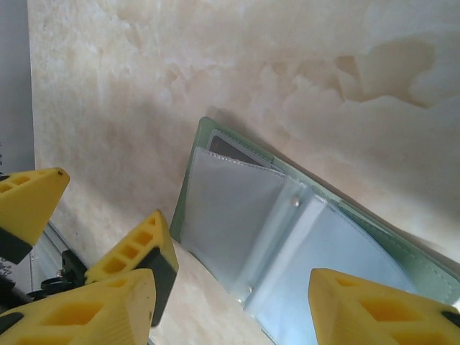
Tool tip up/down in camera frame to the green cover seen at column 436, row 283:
down
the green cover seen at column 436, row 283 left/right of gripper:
right
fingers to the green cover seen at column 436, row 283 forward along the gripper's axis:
1.6 cm
